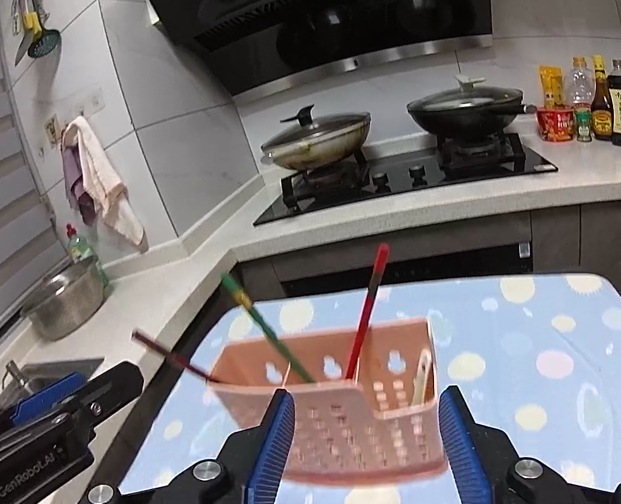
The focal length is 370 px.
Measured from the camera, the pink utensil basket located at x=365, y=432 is 270 mm away.
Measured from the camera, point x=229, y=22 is 924 mm away.
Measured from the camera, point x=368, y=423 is 263 mm away.
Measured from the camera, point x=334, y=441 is 282 mm away.
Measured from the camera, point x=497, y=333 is 428 mm away.
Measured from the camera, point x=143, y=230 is 937 mm away.
